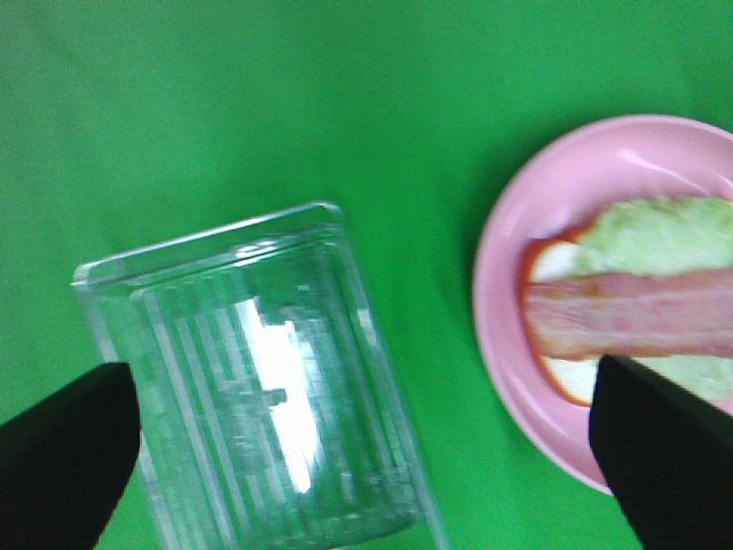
Q: Tell me which of point (210, 367) and point (645, 391) is more distant from the lens.
A: Point (210, 367).
Q: What is the depth value of point (223, 406) in m?
A: 0.325 metres.
Q: How much distance lies between point (314, 504) and point (645, 391), point to point in m?
A: 0.269 metres.
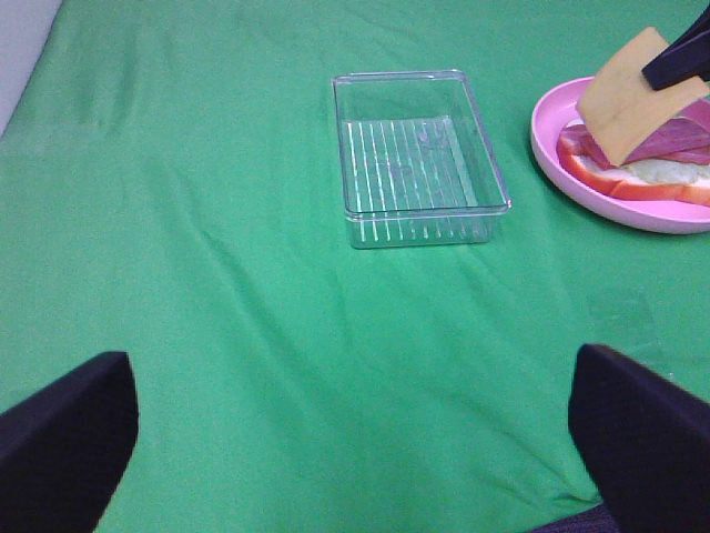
Q: Tell me which of point (164, 179) and point (234, 32) is more distant from the lens.
A: Point (234, 32).
Q: What is the depth value of point (591, 49) in m?
A: 0.672 metres.
Q: How much distance lies between point (591, 49) and point (164, 179), point to point in m?
A: 0.523 metres.
